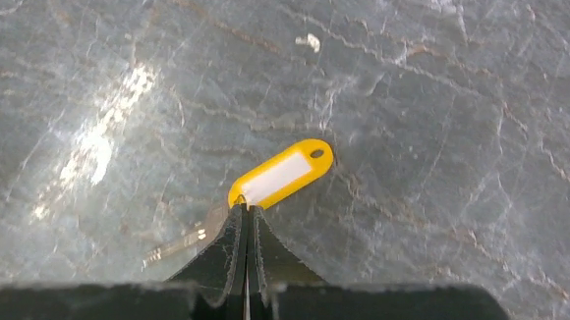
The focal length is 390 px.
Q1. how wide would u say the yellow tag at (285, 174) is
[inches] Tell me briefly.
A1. The yellow tag at (285, 174) has a width of 0.7 inches.

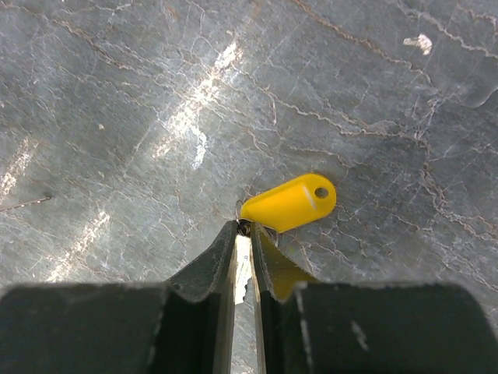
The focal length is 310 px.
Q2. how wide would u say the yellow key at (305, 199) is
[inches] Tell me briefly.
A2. The yellow key at (305, 199) has a width of 0.8 inches.

